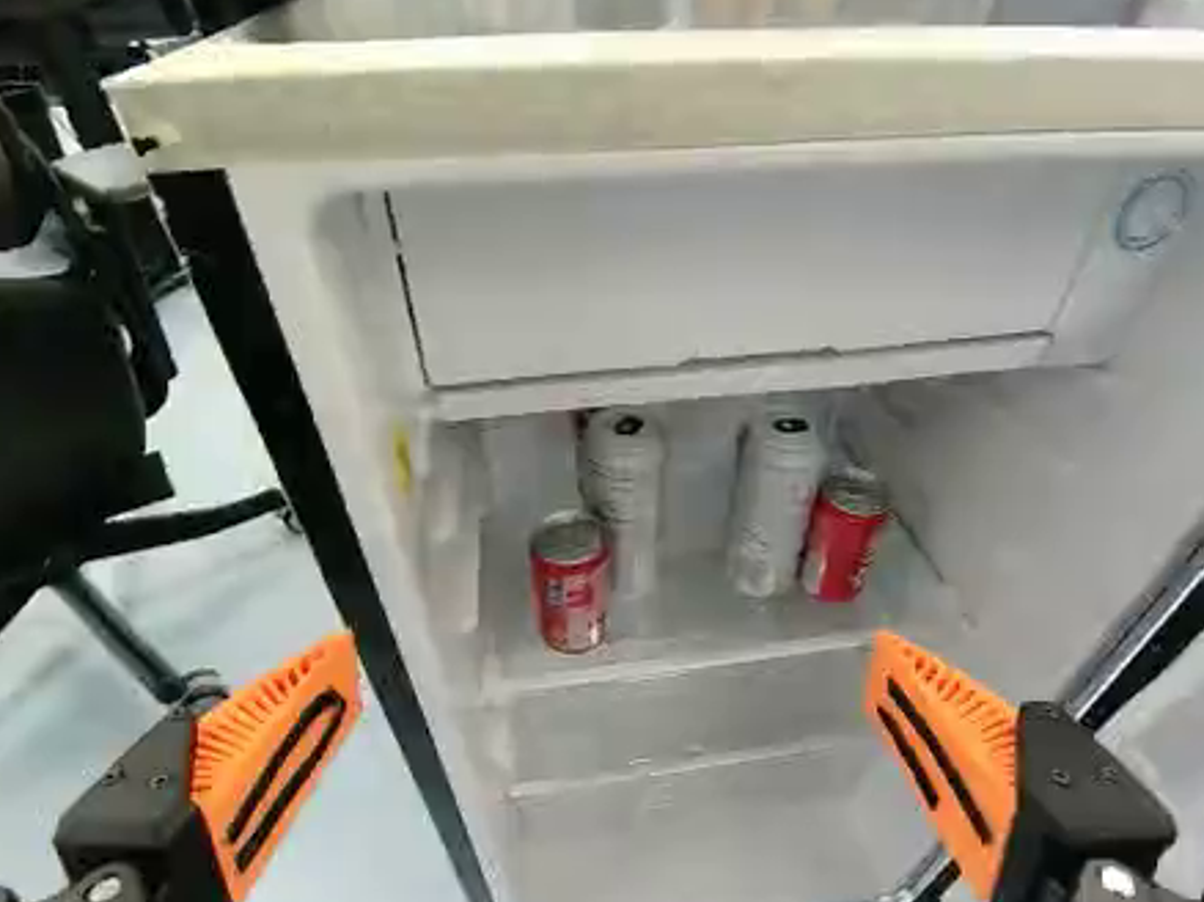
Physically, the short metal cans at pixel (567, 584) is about 11.1 centimeters in length.
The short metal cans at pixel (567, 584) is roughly 5.5 centimeters across.
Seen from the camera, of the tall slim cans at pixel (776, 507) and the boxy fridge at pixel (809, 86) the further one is the tall slim cans.
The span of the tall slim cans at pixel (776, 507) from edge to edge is 5.3 centimeters.
